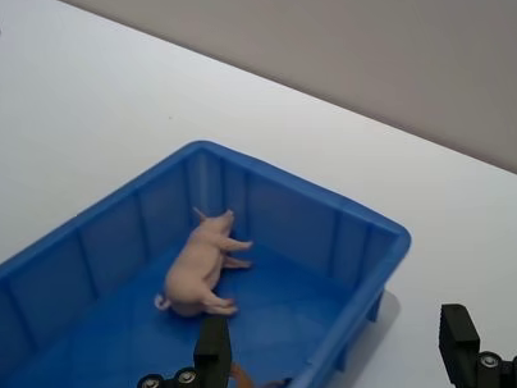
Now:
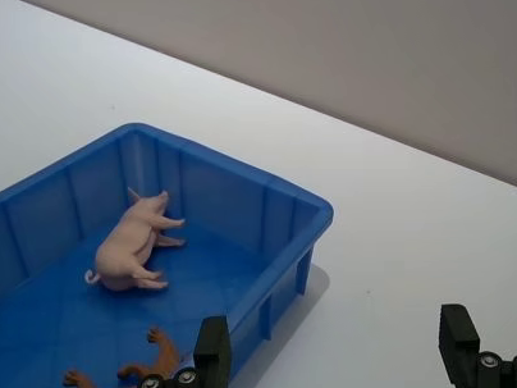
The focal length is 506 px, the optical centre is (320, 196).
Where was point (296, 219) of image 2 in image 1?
[370, 244]
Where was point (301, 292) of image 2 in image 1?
[372, 320]
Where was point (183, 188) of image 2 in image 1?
[249, 208]
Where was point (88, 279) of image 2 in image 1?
[159, 305]
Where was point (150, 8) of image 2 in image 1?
[207, 16]
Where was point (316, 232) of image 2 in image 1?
[396, 261]
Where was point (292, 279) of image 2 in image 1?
[367, 309]
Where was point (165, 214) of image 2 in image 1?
[231, 235]
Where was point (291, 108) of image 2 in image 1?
[351, 117]
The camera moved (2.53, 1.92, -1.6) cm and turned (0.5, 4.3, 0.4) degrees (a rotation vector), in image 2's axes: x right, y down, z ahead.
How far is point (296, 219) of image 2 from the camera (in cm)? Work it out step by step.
Same point in image 1: (370, 244)
Lens distortion: small
Corrected for the turn = (370, 244) rotated by (-0.5, -4.3, -0.4) degrees = (332, 248)
Parallax in x = 332 - 296 = 36 px
Pixels from centre = 332 - 320 = 12 px
Depth = (focal length * move right - pixels from centre * move ahead) / parallax = (506 * 2.53 - 12 * (-1.6)) / 36 = (1280.18 - (-19.2)) / 36 = 1299.38 / 36 = 36.1 cm
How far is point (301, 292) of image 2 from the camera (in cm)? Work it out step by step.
Same point in image 1: (372, 320)
Lens distortion: small
Corrected for the turn = (372, 320) rotated by (-0.5, -4.3, -0.4) degrees = (335, 324)
Parallax in x = 335 - 301 = 34 px
Pixels from centre = 335 - 320 = 15 px
Depth = (focal length * move right - pixels from centre * move ahead) / parallax = (506 * 2.53 - 15 * (-1.6)) / 34 = (1280.18 - (-24)) / 34 = 1304.18 / 34 = 38.4 cm
